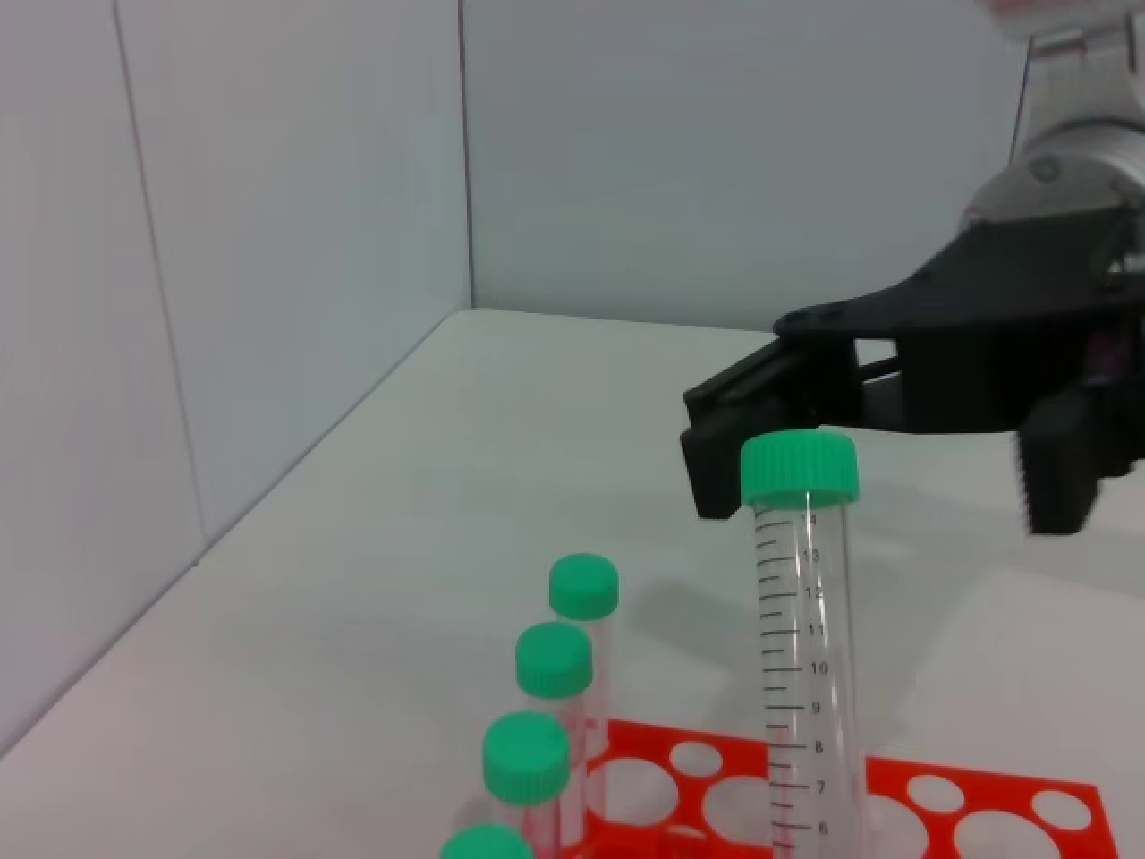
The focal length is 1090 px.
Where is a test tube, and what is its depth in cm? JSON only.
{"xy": [526, 743], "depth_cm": 25.5}
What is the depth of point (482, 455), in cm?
62.2
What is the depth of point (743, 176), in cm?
76.2
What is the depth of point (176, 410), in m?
0.494
